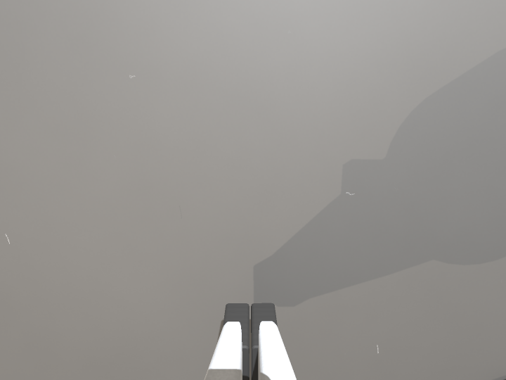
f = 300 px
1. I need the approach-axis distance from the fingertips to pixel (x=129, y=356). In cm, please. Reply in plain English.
The axial distance from the jaws to pixel (x=129, y=356) is 2.0 cm.
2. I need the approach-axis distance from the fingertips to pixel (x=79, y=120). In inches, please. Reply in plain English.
The forward distance from the fingertips along the approach axis to pixel (x=79, y=120) is 0.7 in.
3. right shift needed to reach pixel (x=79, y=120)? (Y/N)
N.
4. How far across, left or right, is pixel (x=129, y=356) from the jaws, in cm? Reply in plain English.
To be in line with pixel (x=129, y=356), the fingertips should slide 5.6 cm left.
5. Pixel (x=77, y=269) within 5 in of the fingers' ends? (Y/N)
Y.
